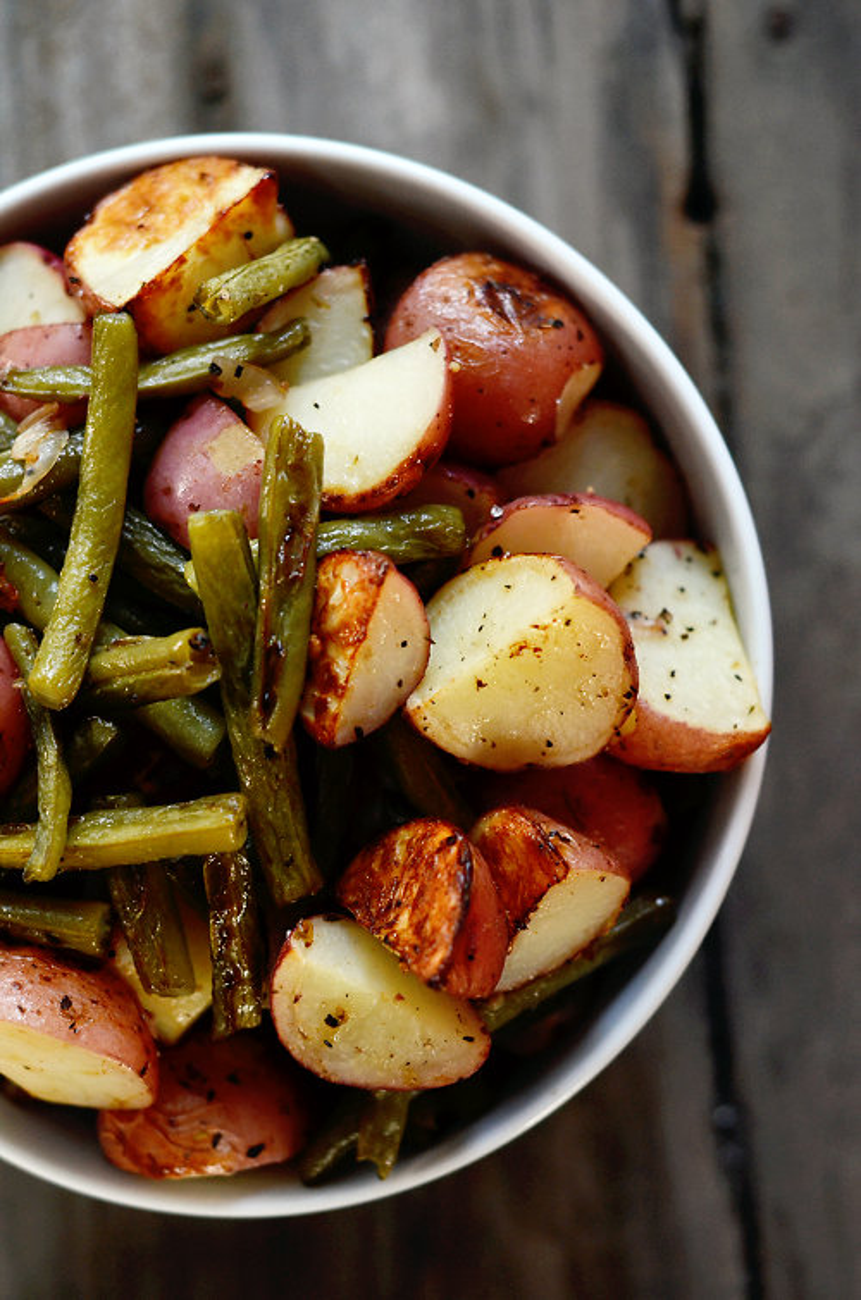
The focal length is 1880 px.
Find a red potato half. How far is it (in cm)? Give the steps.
Pixel: (524, 665)
Opposite edges: (419, 730), (617, 610)
Span in pixels = √((617 - 419)² + (730 - 610)²) = 232 px
True span ≈ 4.4 cm
Depth = focal length · true span / span in pixels = 1880 · 4.4 / 232 = 35.7 cm
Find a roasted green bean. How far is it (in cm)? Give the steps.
Pixel: (93, 515)
Opposite edges: (59, 708), (128, 315)
Span in pixels = √((128 - 59)² + (708 - 315)²) = 399 px
True span ≈ 7.5 cm
Depth = focal length · true span / span in pixels = 1880 · 7.5 / 399 = 35.3 cm
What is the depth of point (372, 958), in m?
0.358
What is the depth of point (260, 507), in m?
0.348
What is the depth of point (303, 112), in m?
0.469
